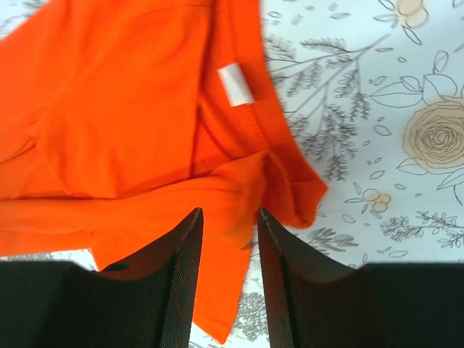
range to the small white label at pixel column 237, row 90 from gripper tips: 8.0 cm.
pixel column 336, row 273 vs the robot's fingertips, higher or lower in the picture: Lower.
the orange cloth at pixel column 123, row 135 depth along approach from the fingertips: 9.8 cm.
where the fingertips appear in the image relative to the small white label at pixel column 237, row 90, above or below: Below.
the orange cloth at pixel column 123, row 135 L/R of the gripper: Left.
